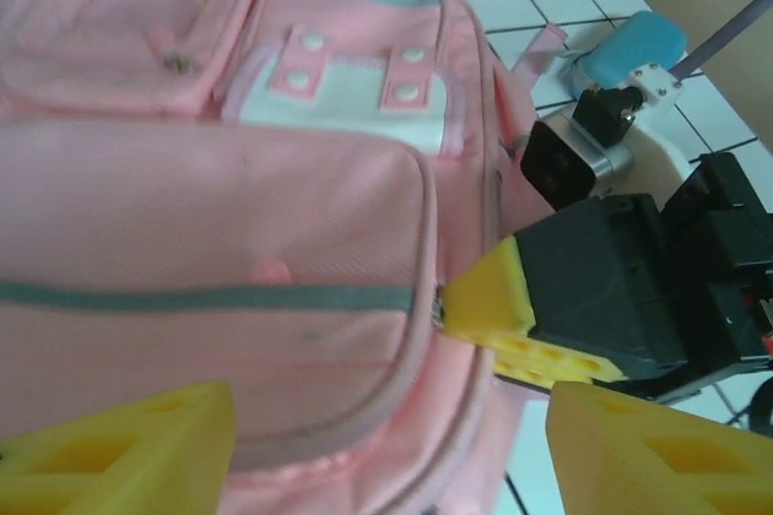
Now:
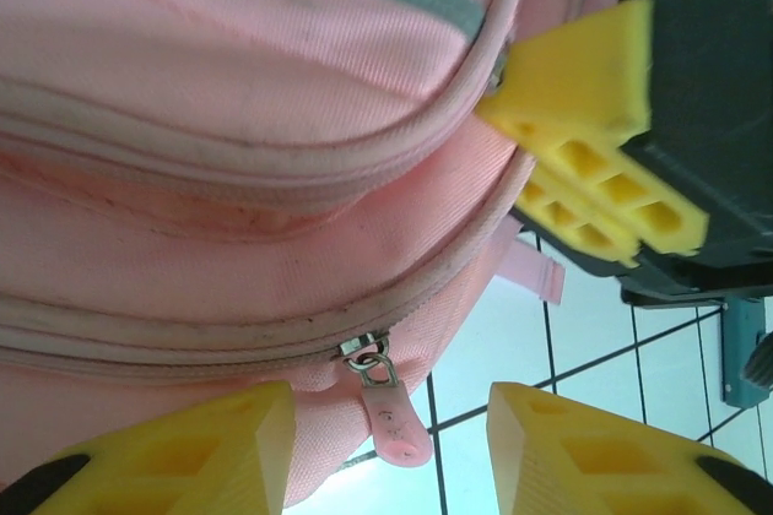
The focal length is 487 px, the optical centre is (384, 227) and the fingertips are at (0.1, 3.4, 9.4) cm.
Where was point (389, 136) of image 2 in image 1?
[377, 397]
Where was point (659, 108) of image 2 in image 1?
[538, 306]
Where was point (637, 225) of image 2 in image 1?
[580, 370]
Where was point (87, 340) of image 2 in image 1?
out of view
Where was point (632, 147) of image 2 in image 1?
[532, 336]
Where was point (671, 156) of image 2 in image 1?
[556, 334]
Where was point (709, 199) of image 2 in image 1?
[597, 351]
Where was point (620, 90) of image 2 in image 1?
[511, 303]
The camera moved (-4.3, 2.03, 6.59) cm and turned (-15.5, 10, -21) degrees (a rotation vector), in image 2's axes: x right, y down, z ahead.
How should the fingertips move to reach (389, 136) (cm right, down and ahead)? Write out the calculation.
Same point in image 1: (377, 397)
Lens distortion: small
Corrected for the turn = (377, 397) rotated by (15.5, -10, 21) degrees = (259, 235)
Shift in x = 259 − 389 = -130 px
Pixels from centre = 259 − 384 = -125 px
Depth = (focal length × move right − pixels from centre × move ahead) / shift = (487 × (-4.3) − (-125) × 6.59) / (-130) = (-2094.1 − (-823.75)) / (-130) = -1270.35 / (-130) = 9.8 cm
Right of the camera = (x − centre x) × depth / focal length = (389 − 384) × 9.8 / 487 = 0.1 cm
Down from the camera = (y − centre y) × depth / focal length = (136 − 227) × 9.8 / 487 = -1.8 cm
From the fingertips = (right, down, depth) − fingertips = (0.1, -1.8, 9.8) − (0.1, 3.4, 9.4) = (0.0, -5.2, 0.4) cm
Would the fingertips close on that exact spot? no
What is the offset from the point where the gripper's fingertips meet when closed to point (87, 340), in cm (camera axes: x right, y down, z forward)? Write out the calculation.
Same point in image 1: out of view, so can't triangulate
Depth by eye ≈ 8.8 cm
Right of the camera = (x − centre x) × depth / focal length = (87 − 384) × 8.8 / 487 = -5.4 cm
Down from the camera = (y − centre y) × depth / focal length = (340 − 227) × 8.8 / 487 = 2.0 cm
From the fingertips = (right, down, depth) − fingertips = (-5.4, 2.0, 8.8) − (0.1, 3.4, 9.4) = (-5.5, -1.4, -0.6) cm
Would the fingertips close on that exact spot? no
